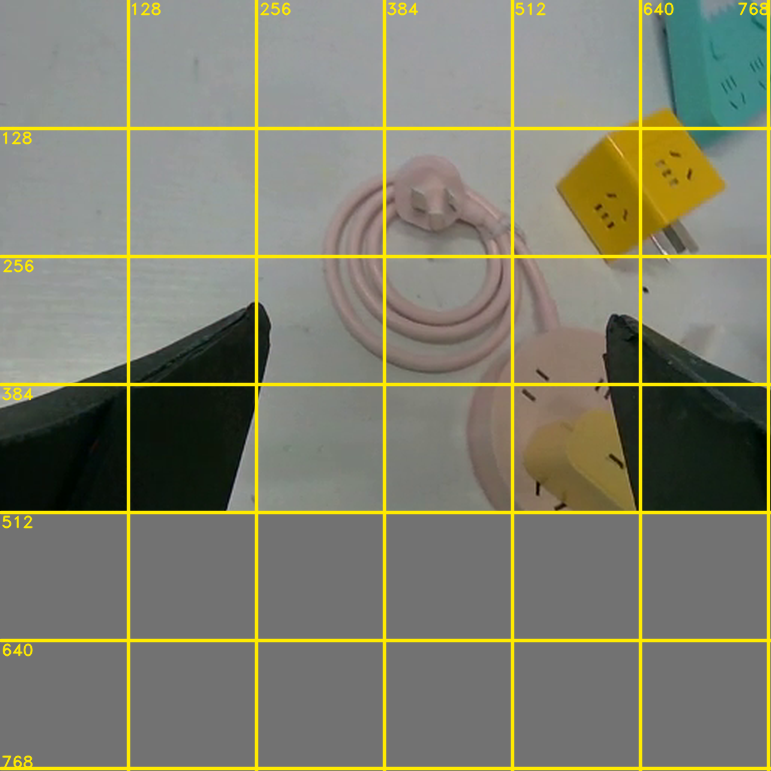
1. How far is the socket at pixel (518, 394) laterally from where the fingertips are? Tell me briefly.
From here, 3.3 cm to the right.
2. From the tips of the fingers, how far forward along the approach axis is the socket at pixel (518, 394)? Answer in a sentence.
The socket at pixel (518, 394) is 4.3 cm ahead.
